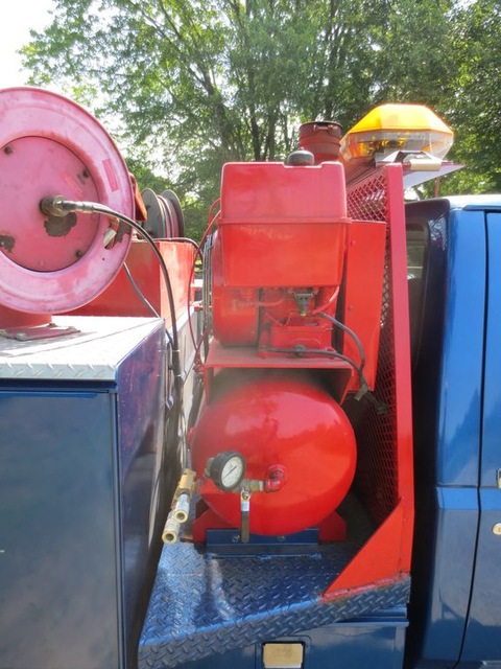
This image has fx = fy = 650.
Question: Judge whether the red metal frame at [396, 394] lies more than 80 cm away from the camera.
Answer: Yes

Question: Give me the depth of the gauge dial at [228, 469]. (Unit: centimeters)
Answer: 129.0 cm

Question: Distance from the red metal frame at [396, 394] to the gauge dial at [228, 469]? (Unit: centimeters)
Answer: 39.8 cm

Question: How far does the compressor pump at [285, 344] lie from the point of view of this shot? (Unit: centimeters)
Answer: 141.5 cm

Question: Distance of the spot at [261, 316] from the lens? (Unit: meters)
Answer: 1.467 m

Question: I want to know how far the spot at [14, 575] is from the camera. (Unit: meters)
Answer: 1.145 m

